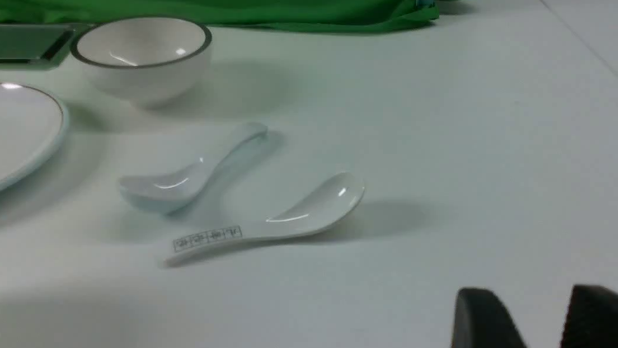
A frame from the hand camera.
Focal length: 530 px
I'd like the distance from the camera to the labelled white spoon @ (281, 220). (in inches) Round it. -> 13
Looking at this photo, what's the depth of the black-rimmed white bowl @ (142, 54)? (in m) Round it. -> 0.49
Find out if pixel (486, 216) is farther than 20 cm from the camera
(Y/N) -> Y.
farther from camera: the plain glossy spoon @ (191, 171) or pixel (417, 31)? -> pixel (417, 31)
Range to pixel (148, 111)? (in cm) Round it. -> 46
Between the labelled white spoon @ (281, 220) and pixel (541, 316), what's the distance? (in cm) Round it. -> 16
